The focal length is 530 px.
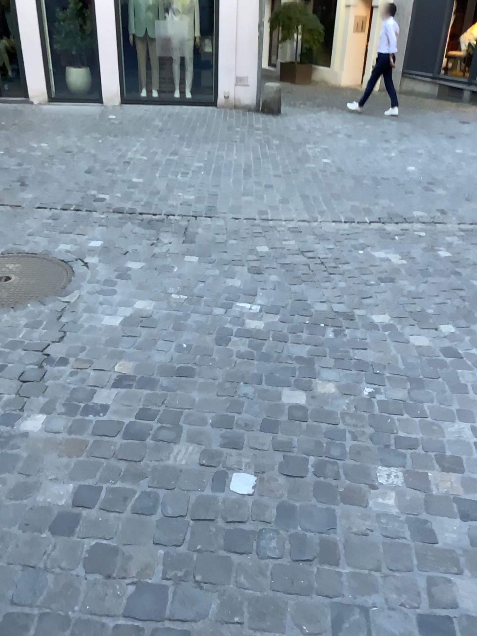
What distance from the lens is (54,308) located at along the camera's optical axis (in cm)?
277

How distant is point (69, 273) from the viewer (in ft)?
10.4

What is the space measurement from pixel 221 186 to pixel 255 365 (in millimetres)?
2990

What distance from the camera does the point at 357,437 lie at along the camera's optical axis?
6.40ft

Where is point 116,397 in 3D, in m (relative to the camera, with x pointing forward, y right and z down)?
(2.12, -0.48, 0.34)

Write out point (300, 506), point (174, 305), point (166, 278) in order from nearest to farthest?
point (300, 506), point (174, 305), point (166, 278)

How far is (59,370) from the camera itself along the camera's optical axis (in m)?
2.27

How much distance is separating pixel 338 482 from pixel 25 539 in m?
0.97

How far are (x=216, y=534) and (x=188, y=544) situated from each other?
0.08m

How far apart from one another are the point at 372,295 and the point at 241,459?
1550 mm

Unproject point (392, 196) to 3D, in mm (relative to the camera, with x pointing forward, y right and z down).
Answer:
(4805, 1403, -1039)

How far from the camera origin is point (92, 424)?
1962 millimetres

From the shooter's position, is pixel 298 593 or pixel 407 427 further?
pixel 407 427

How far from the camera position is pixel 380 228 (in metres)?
4.09

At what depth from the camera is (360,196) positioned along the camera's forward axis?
478 cm

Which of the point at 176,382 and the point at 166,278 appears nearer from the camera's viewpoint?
the point at 176,382

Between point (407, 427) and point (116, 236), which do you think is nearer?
point (407, 427)

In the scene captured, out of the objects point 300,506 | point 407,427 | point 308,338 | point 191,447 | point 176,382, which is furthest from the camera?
point 308,338

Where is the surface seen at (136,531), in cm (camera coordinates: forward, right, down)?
(155, -30, 65)

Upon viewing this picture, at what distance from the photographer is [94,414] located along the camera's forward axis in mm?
2014

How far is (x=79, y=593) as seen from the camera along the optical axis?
1.37 metres

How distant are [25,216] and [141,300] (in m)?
1.78

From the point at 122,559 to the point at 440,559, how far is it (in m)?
0.89
